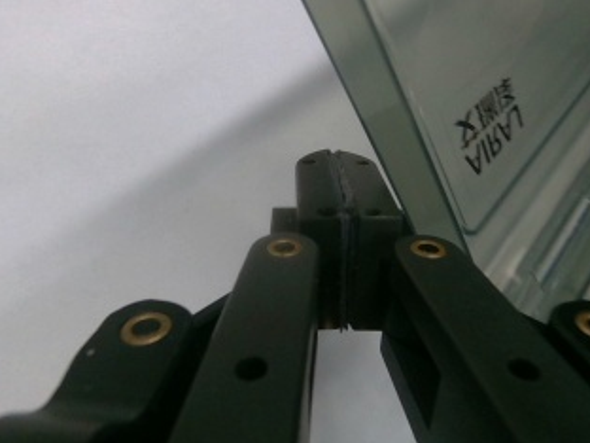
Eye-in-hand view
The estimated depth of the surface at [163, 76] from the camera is 0.148m.
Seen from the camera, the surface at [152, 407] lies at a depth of 0.051m.
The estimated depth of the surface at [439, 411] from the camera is 0.063m.
